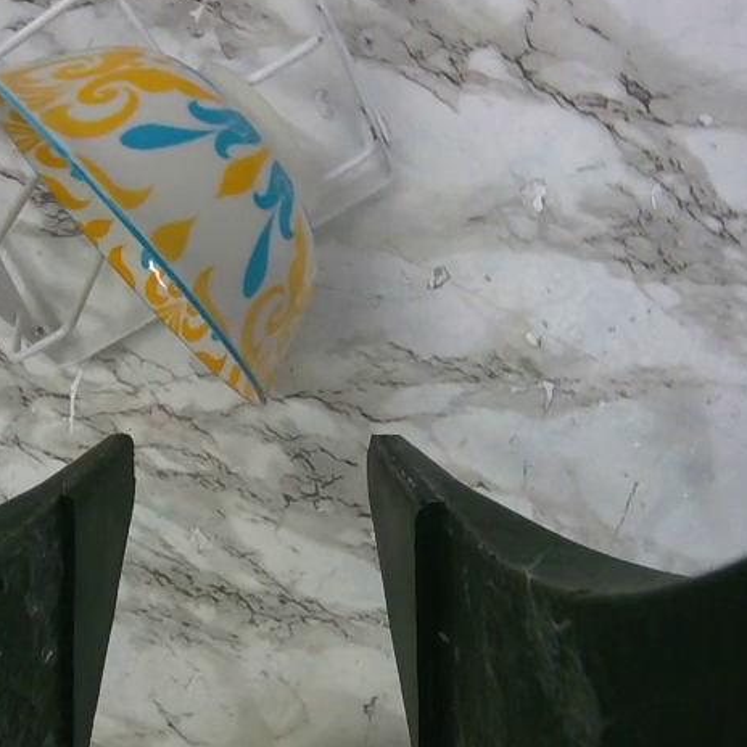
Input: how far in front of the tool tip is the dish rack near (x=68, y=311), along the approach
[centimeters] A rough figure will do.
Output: 11 cm
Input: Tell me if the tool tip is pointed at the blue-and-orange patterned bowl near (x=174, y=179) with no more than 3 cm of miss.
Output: no
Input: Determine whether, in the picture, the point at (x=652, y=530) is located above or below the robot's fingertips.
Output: below
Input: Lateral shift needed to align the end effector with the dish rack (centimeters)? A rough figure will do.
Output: left 8 cm
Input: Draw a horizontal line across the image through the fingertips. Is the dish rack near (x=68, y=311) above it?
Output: yes
